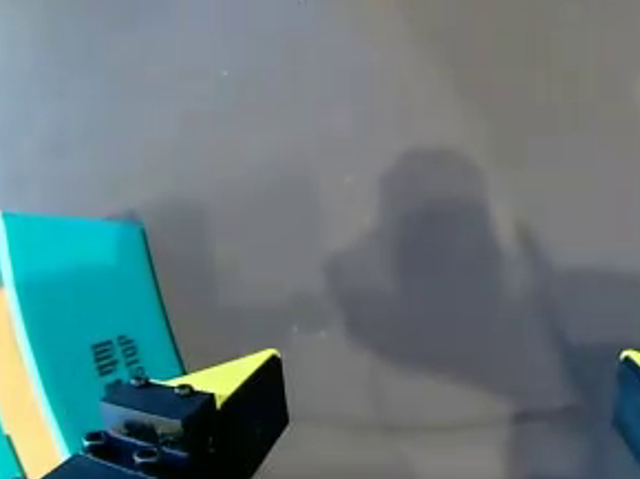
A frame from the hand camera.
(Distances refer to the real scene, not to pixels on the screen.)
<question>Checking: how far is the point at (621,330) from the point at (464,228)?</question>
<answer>5.2 in</answer>
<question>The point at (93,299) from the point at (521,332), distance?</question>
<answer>11.0 in</answer>
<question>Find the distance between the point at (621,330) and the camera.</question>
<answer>10.4 in</answer>
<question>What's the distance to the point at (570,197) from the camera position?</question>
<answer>10.7 in</answer>
